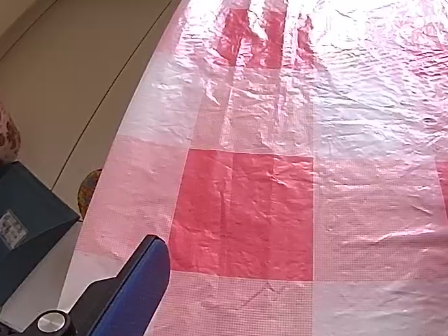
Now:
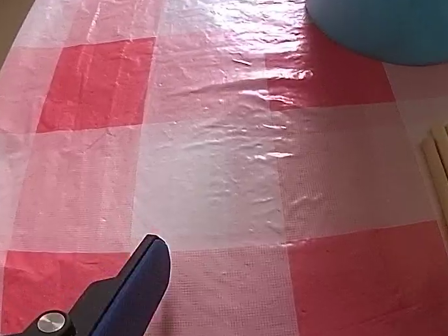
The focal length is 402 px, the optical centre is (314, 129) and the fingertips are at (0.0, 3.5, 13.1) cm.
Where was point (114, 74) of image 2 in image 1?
[267, 204]
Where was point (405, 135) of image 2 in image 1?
out of view
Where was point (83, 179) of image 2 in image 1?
out of view
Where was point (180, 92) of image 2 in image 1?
[356, 243]
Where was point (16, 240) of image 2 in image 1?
out of view
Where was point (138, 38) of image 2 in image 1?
[290, 156]
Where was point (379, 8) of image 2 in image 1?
out of view
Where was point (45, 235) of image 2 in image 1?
out of view
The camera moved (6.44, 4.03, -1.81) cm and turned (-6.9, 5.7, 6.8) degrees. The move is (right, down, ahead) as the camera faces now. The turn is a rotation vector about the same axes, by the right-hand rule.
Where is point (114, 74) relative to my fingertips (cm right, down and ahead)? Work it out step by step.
In image 1: (267, 204)
Lens distortion: too large to triangulate
Estimated depth ≈ 17.5 cm
Right of the camera ≈ -9.6 cm
Down from the camera ≈ -2.7 cm
Offset = (right, down, depth) − fingertips = (-9.6, -2.7, 17.5) − (0.0, 3.5, 13.1) = (-9.6, -6.2, 4.4) cm
Would closing now pinch that exact spot? no
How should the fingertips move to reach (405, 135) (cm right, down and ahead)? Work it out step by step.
In image 1: out of view, so can't triangulate
Estimated depth ≈ 16.3 cm
Right of the camera = (x − centre x) × depth ÷ focal length = (405 − 314) × 16.3 ÷ 402 = 3.7 cm
Down from the camera = (y − centre y) × depth ÷ focal length = (135 − 129) × 16.3 ÷ 402 = 0.2 cm
Offset = (right, down, depth) − fingertips = (3.7, 0.2, 16.3) − (0.0, 3.5, 13.1) = (3.7, -3.3, 3.2) cm
Would closing now pinch that exact spot? no
